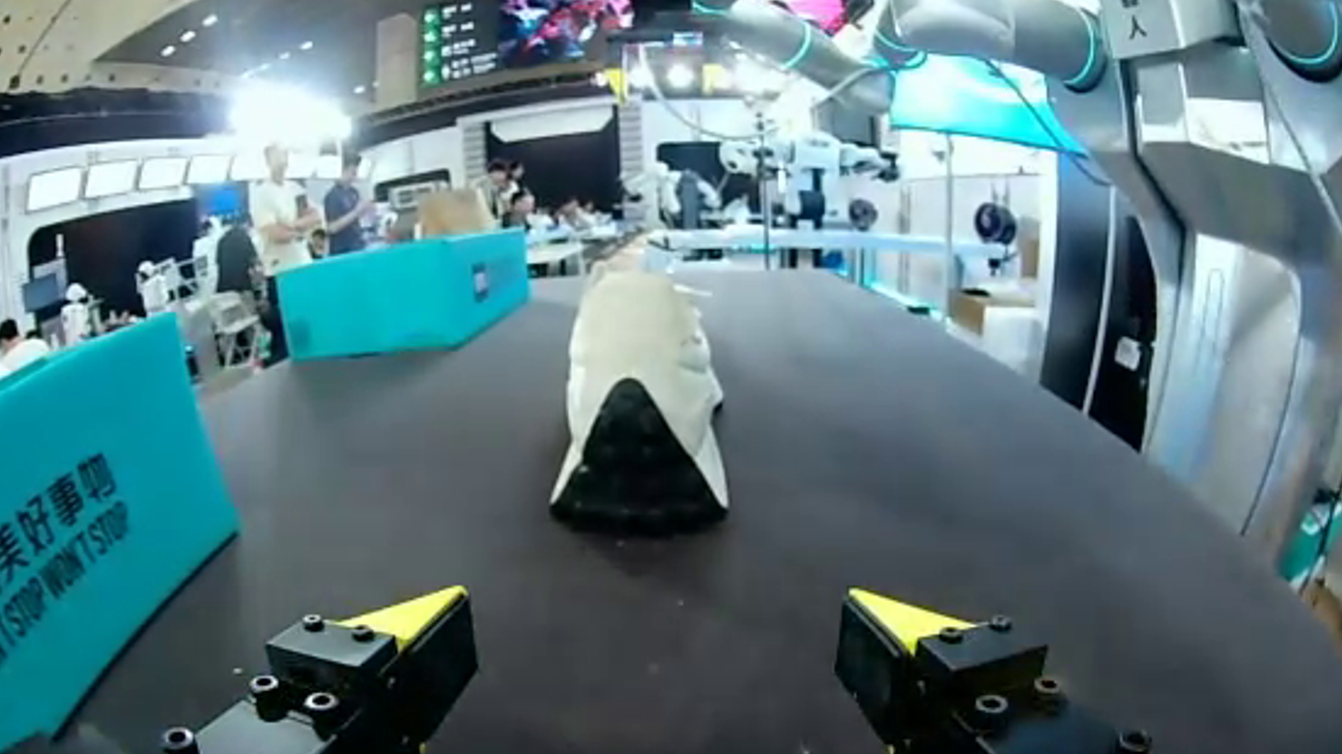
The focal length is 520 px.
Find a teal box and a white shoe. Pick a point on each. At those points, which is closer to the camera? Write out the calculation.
Teal box: at (428, 294), depth ≈ 59.7 cm
White shoe: at (645, 464), depth ≈ 23.7 cm
Depths: 23.7 < 59.7
Closer to the camera: white shoe
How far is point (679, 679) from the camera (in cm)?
16.6
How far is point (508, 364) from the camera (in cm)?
53.9
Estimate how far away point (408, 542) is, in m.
0.243
